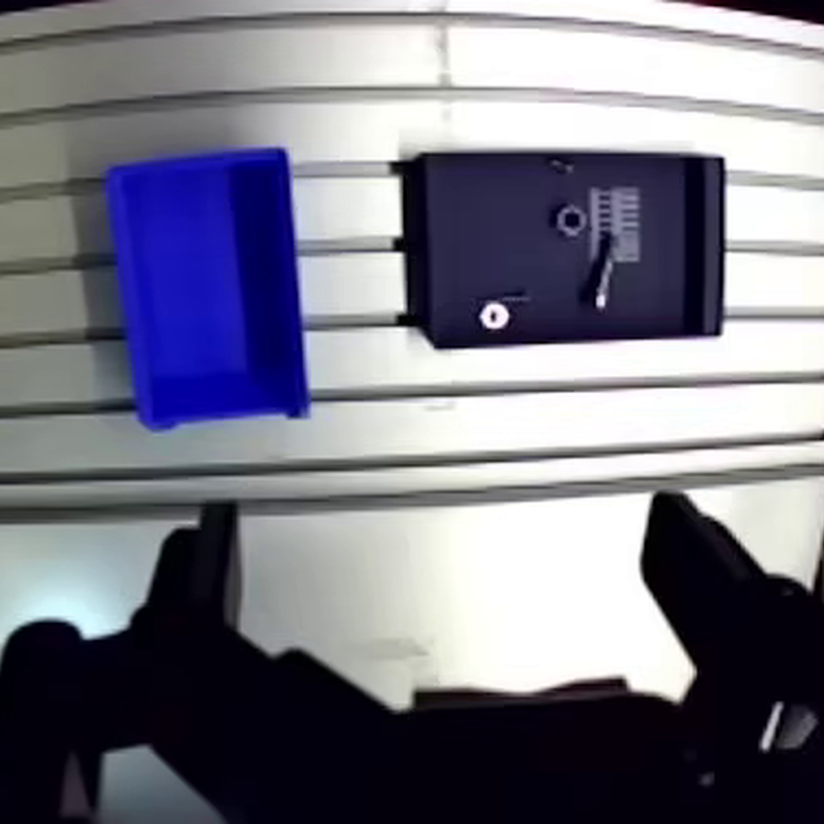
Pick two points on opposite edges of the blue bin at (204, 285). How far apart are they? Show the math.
True size ≈ 10.2 cm
Edges: (122, 297), (299, 280)
Size in the image = √((299 − 122)² + (297 − 280)²) = 178 px
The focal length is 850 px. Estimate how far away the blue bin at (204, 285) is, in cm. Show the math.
Depth = focal length × true size / size in the image = 850 × 10.2 / 178 = 48.7 cm
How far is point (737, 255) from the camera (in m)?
0.542
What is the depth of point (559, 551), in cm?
59.7
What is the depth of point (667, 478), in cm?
59.3
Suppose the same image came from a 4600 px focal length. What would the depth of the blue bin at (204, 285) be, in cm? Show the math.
Depth = focal length × true size / size in the image = 4600 × 10.2 / 178 = 263.6 cm
